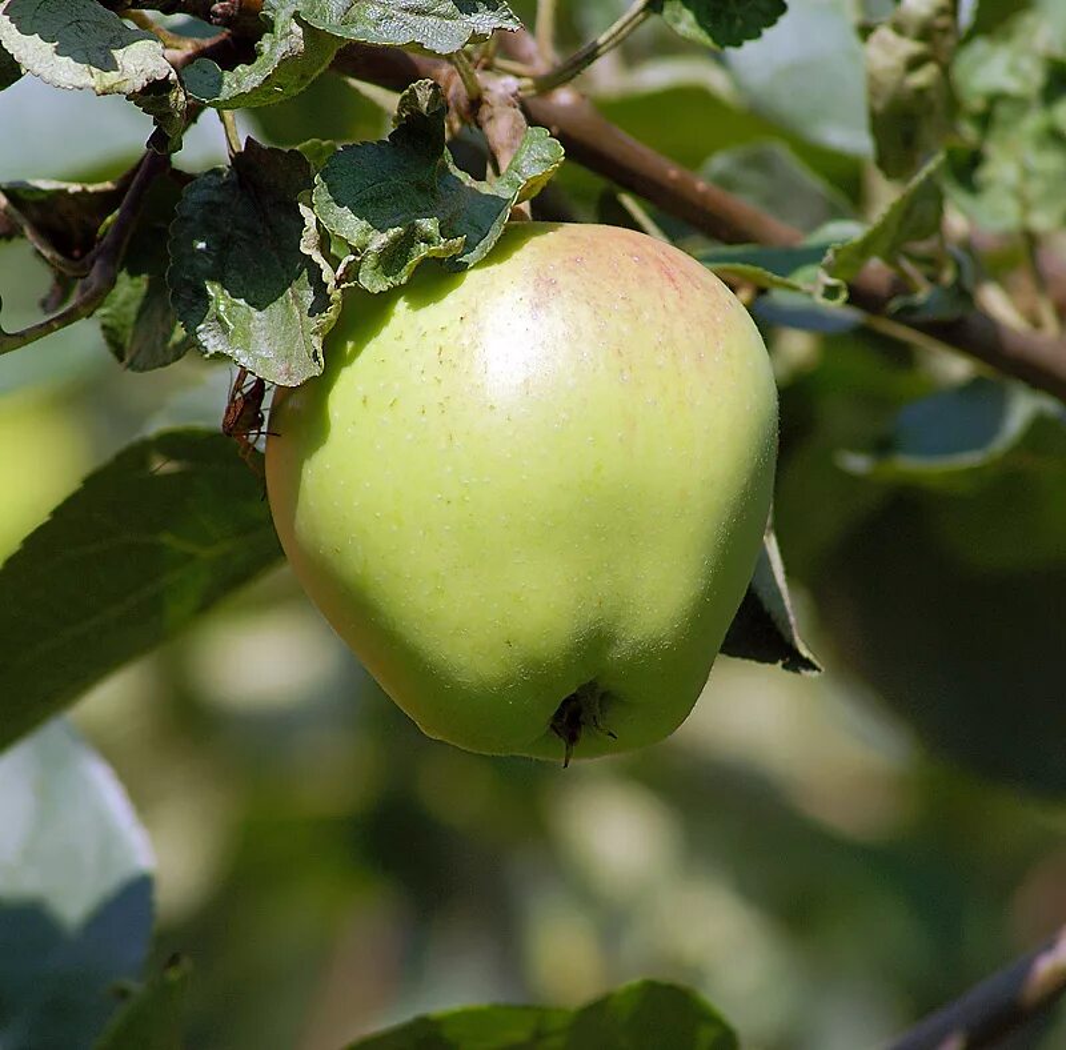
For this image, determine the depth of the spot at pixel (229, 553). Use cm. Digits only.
43.9
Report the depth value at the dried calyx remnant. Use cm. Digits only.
36.0
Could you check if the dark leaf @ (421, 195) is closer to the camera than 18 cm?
No
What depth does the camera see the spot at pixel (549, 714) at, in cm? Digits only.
35.3
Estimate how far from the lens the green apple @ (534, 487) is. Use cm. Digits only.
33.1
